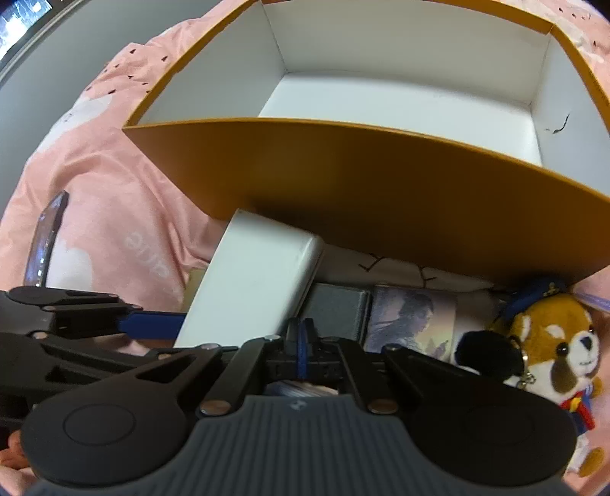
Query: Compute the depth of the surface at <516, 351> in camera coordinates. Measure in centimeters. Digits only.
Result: 11.0
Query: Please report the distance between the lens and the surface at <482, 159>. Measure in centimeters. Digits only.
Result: 8.1
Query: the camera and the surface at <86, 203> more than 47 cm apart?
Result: No
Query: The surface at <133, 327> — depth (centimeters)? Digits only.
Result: 17.2
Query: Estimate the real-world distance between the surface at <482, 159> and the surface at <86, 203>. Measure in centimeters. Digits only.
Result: 31.0
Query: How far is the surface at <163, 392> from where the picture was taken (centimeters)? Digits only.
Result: 5.8
